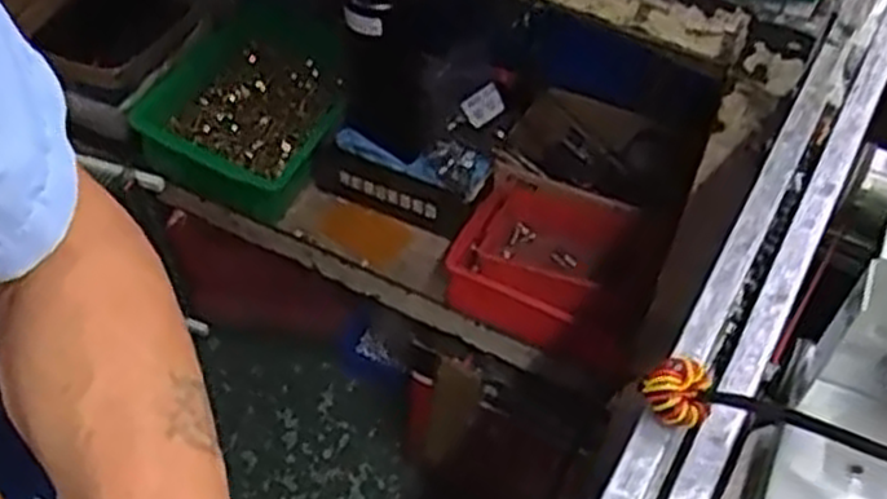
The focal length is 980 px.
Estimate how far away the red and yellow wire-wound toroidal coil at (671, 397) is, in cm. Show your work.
Endpoints: (639, 388), (712, 388)
Physical span: about 3.2 cm
Apparent span = 712 - 639 = 73 px
Depth = focal length * physical span / apparent span = 980 * 3.2 / 73 = 43.0 cm
